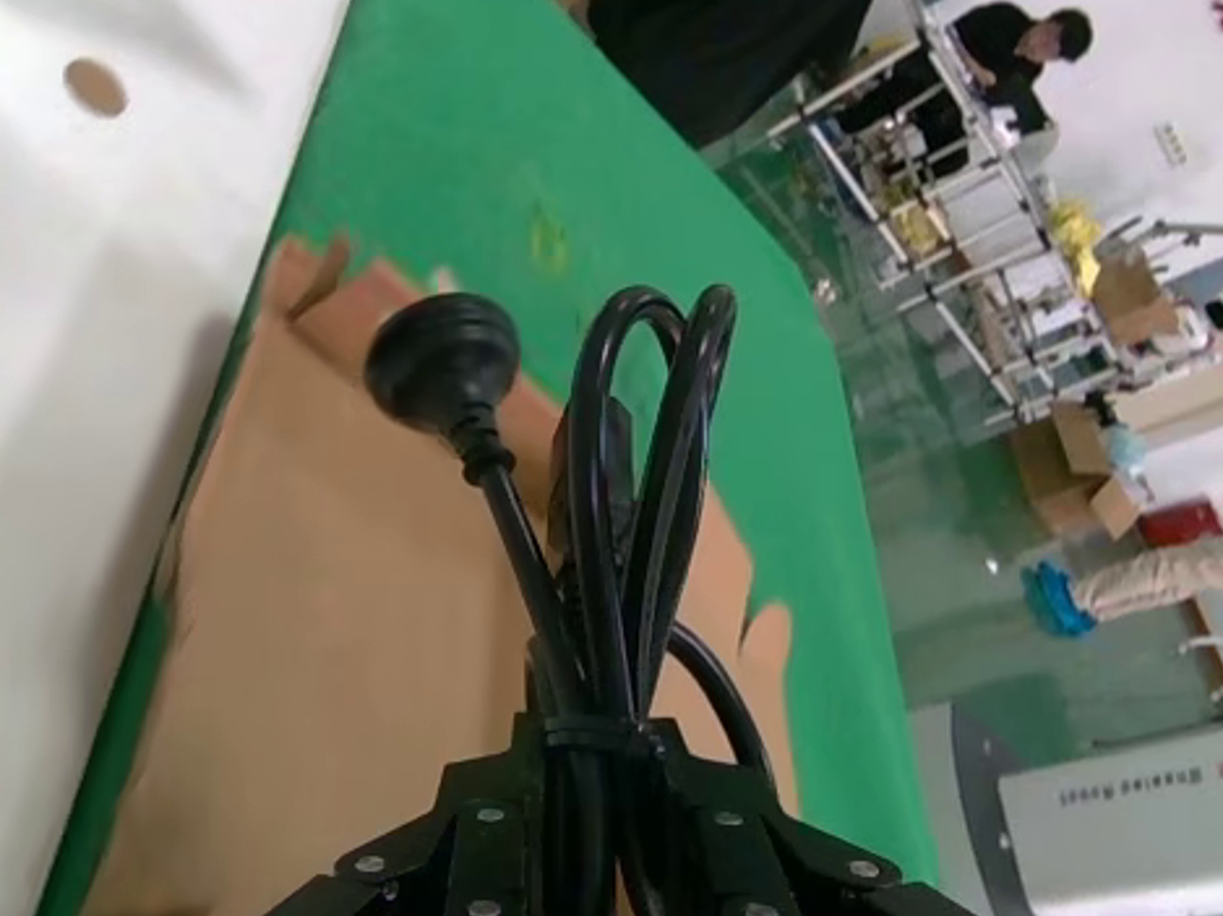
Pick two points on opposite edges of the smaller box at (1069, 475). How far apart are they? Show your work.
True size ~ 57.1 cm
Opposite edges: (1045, 421), (1093, 528)
Size in pixels = sqrt((1093 - 1045)**2 + (528 - 421)**2) = 117 px
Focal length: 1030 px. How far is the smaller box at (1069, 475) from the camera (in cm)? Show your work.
Distance from the camera = focal length * true size / size in pixels = 1030 * 57.1 / 117 = 502.7 cm
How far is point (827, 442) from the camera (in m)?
0.878
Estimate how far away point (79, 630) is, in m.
0.309
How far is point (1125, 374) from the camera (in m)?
5.235
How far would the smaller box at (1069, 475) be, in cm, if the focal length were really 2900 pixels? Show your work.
Distance from the camera = focal length * true size / size in pixels = 2900 * 57.1 / 117 = 1415.3 cm
